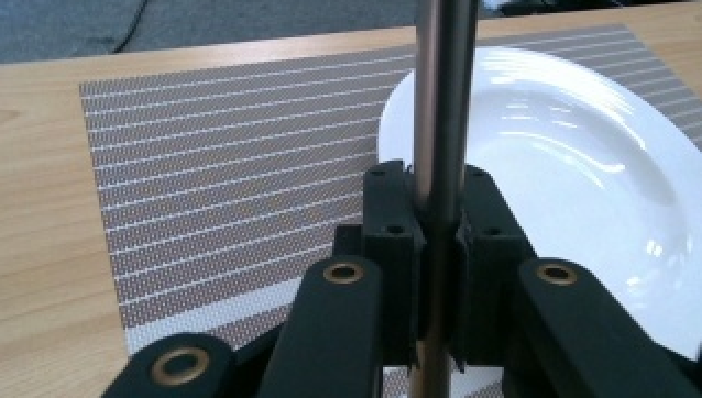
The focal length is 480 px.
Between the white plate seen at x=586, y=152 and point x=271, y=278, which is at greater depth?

the white plate seen at x=586, y=152

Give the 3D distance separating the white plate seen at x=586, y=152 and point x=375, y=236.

26.8 cm

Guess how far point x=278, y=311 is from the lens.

21.9 cm

